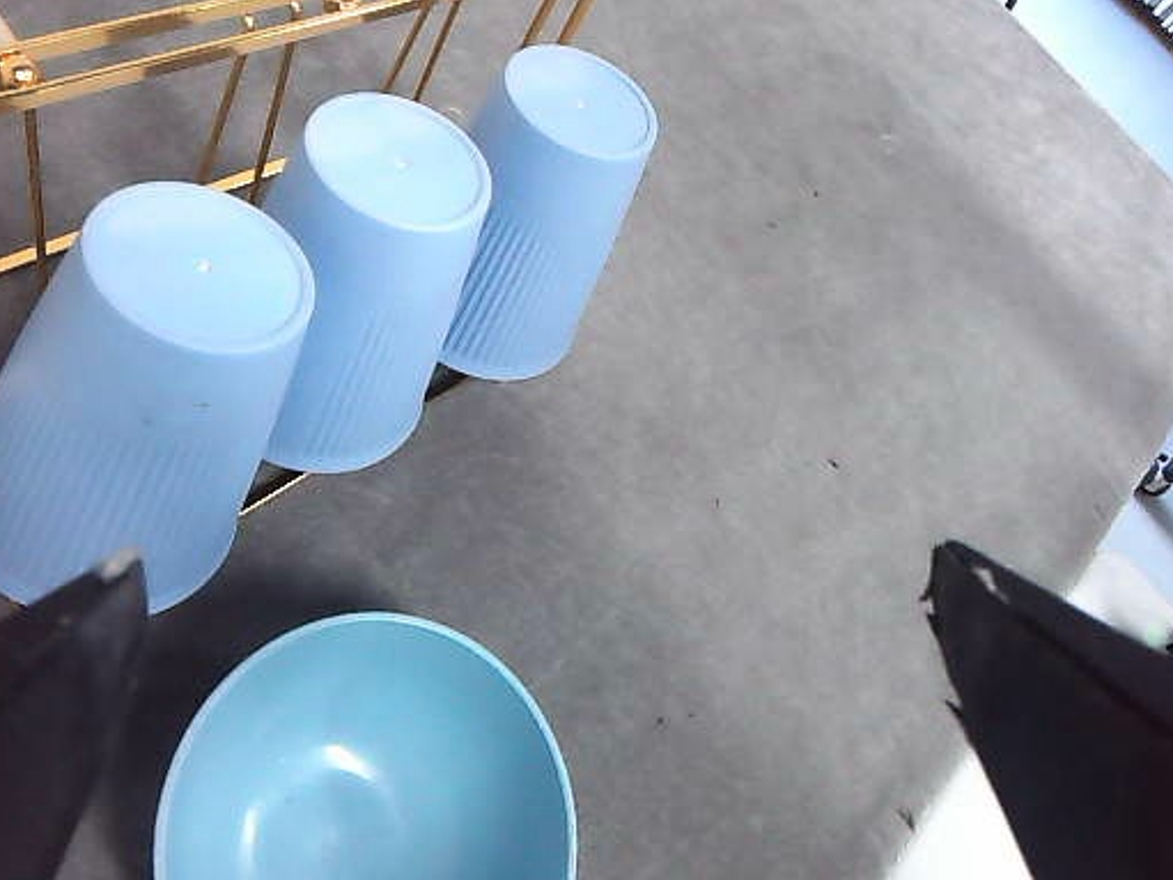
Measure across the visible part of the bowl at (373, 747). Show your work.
Actual size ≈ 11.2 cm
Edge pixels: (180, 746), (556, 746)
Apparent size = 556 − 180 = 376 px
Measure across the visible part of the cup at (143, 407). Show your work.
Actual size ≈ 6.9 cm
Edge pixels: (16, 344), (258, 465)
Apparent size = √((258 − 16)² + (465 − 344)²) = 271 px
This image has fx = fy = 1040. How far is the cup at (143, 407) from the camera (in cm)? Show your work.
Distance from the camera = focal length × actual size ÷ apparent size = 1040 × 6.9 ÷ 271 = 26.5 cm
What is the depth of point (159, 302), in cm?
24.4
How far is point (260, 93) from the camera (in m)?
0.495
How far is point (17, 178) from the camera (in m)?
0.418
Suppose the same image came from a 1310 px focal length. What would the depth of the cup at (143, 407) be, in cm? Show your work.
Distance from the camera = focal length × actual size ÷ apparent size = 1310 × 6.9 ÷ 271 = 33.4 cm
